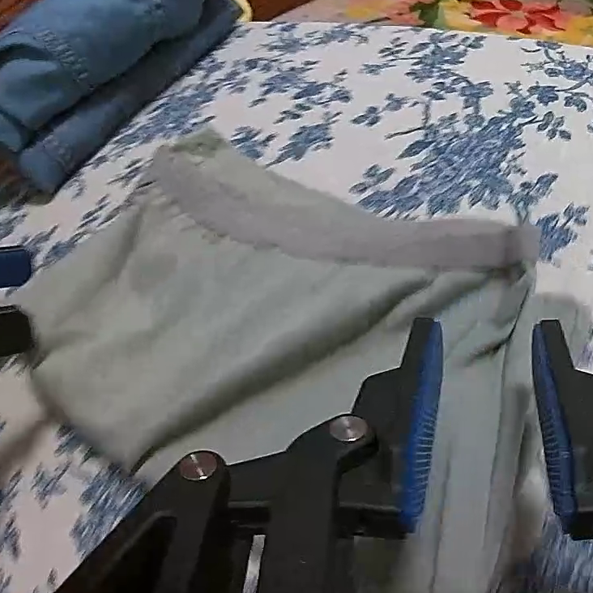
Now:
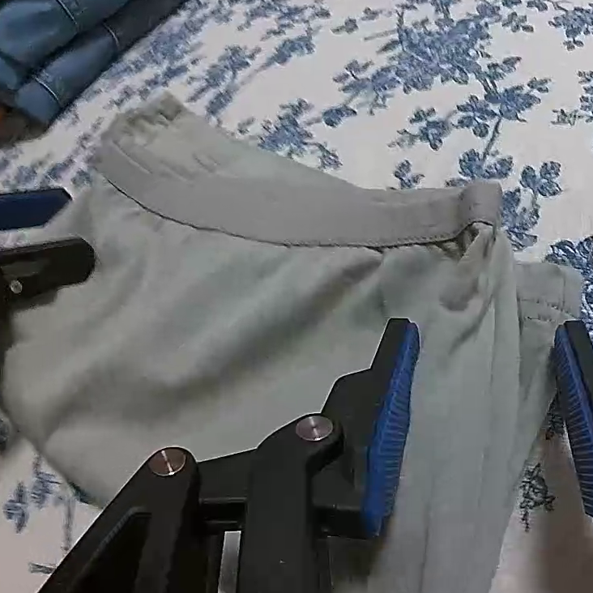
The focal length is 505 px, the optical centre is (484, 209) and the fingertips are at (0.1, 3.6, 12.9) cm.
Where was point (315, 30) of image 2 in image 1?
[334, 116]
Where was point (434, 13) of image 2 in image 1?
[463, 106]
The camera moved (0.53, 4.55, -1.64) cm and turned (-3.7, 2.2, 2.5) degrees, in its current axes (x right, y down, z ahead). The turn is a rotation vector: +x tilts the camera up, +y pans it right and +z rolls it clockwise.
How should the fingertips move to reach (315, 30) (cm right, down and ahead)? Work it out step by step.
In image 1: (334, 116)
Lens distortion: too large to triangulate
Depth ≈ 29.0 cm
Right of the camera ≈ -10.6 cm
Down from the camera ≈ -11.3 cm
From the fingertips = (right, down, depth) - fingertips = (-10.6, -11.3, 29.0) - (0.1, 3.6, 12.9) = (-10.7, -14.9, 16.1) cm
Between the fingers? no
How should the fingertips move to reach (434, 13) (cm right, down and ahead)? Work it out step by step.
In image 1: (463, 106)
Lens distortion: too large to triangulate
Depth ≈ 29.1 cm
Right of the camera ≈ -3.0 cm
Down from the camera ≈ -12.0 cm
From the fingertips = (right, down, depth) - fingertips = (-3.0, -12.0, 29.1) - (0.1, 3.6, 12.9) = (-3.1, -15.6, 16.2) cm
Between the fingers? no
